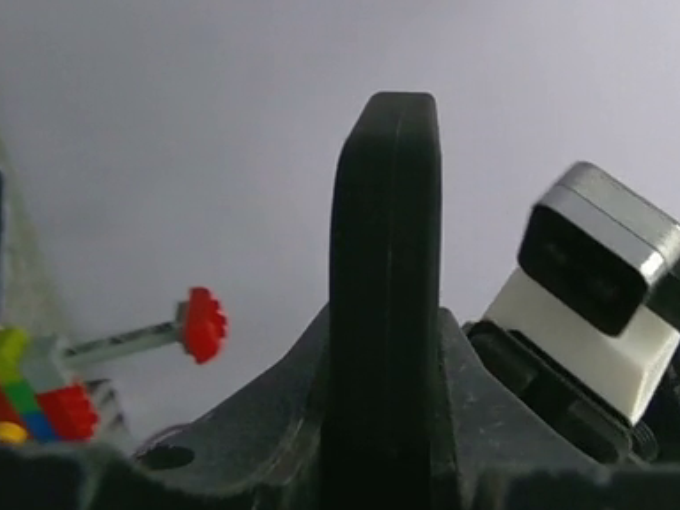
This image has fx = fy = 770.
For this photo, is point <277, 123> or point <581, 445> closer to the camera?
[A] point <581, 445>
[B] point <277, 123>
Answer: A
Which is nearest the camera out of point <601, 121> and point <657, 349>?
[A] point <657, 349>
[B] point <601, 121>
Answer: A
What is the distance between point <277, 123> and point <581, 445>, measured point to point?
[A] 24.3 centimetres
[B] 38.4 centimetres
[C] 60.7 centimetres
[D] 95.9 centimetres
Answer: C
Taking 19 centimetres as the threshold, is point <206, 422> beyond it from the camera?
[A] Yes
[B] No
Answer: B
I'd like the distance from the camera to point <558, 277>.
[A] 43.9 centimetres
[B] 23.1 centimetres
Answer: B
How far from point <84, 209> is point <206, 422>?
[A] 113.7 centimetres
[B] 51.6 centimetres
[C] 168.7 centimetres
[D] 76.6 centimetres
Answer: D
